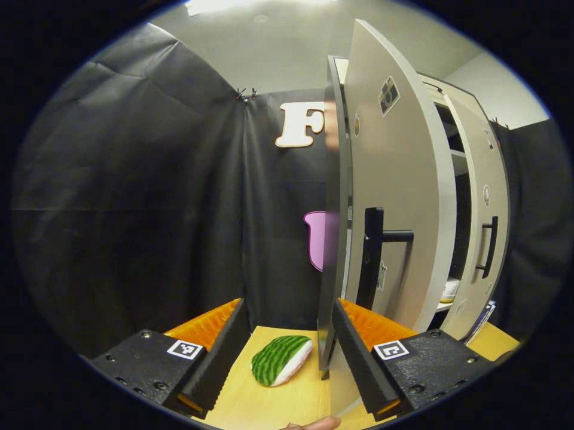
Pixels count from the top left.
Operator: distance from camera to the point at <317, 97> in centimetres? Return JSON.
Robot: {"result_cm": 80.4}
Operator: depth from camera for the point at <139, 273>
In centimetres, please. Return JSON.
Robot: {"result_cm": 33.3}
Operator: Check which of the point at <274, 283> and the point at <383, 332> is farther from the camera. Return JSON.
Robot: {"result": "point at <274, 283>"}
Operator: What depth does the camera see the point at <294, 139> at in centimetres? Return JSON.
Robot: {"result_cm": 80.4}
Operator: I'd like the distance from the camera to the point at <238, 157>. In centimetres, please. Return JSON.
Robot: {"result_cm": 83.1}
